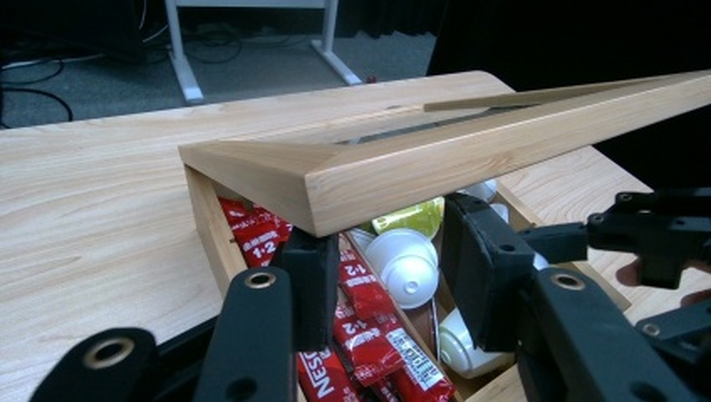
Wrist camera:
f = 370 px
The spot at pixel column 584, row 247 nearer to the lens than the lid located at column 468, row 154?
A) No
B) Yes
A
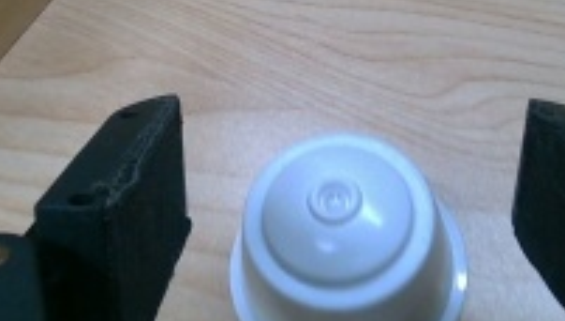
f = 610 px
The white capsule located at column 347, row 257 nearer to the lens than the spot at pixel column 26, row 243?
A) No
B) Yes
A
